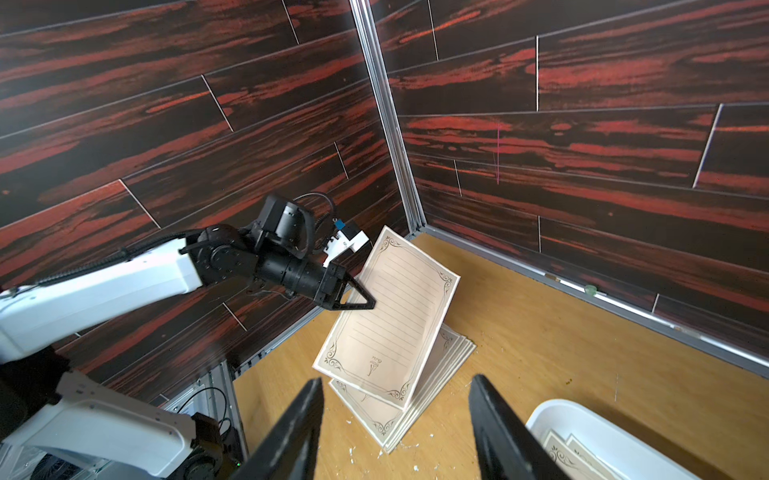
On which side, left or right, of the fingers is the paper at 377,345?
left
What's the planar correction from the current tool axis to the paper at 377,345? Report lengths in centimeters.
2.2 to the left; 27.4 down
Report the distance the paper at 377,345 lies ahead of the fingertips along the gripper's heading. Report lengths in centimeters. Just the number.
27.4
